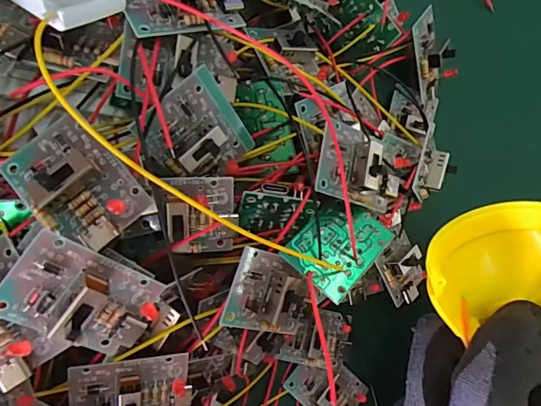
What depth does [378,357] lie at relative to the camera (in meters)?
0.21

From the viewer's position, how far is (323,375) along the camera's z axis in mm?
202

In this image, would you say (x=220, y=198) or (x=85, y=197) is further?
(x=220, y=198)

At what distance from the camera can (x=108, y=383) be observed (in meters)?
0.13

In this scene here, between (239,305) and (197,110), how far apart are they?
6.2 cm

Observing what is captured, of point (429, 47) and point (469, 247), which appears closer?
point (469, 247)

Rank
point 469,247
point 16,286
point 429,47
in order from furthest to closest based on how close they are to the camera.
point 429,47
point 469,247
point 16,286

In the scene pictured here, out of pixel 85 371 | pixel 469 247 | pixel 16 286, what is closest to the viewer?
pixel 16 286

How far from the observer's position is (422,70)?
18.7 centimetres

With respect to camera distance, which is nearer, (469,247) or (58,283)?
(58,283)

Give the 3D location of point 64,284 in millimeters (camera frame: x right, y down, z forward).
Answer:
(-51, 20, 108)

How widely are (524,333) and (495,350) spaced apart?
1.1 centimetres

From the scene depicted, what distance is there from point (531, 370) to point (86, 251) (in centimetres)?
13.1

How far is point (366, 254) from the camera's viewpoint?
0.15 meters

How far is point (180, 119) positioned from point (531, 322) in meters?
0.13

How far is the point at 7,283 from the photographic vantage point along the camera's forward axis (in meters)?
0.10

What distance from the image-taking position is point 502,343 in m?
0.13

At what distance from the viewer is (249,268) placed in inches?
5.43

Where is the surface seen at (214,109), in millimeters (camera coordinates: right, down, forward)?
(-18, -30, 138)

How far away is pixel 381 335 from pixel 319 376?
0.04 meters

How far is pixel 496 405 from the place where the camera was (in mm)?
123

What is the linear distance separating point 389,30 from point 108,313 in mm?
149

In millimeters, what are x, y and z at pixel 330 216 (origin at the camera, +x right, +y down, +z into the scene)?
(21, 5, 155)
